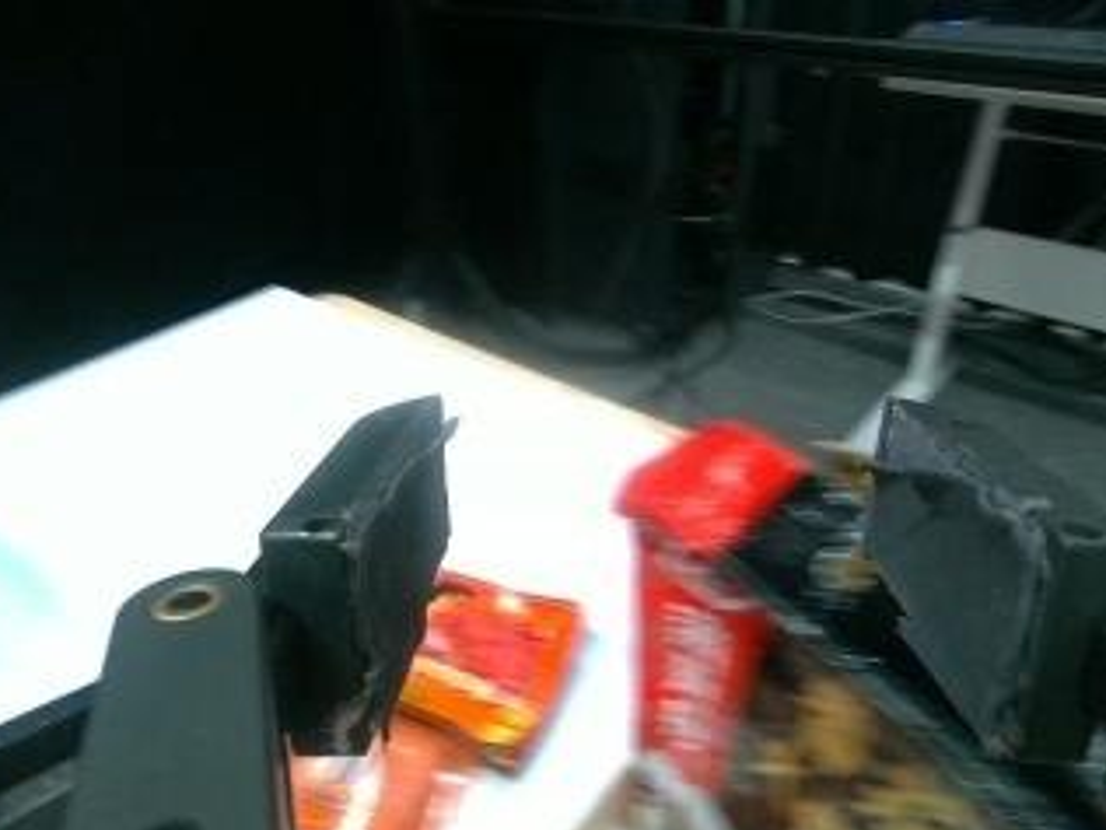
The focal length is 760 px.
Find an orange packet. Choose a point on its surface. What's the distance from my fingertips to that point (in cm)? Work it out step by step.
Where the fingertips would meet: at (642, 477), depth: about 11.2 cm
Orange packet: at (495, 660), depth: about 36.5 cm
Forward = object depth - fingertip depth = 36.5 - 11.2 = 25.3 cm
Right of the fingertips: about -5.0 cm
Down from the fingertips: about 10.6 cm
Distance = sqrt(forward^2 + right^2 + down^2) = sqrt(25.3^2 + (-5.0)^2 + 10.6^2) = 27.9 cm
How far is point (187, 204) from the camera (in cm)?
132.2
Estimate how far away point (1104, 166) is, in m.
1.51
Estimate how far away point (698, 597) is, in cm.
21.1
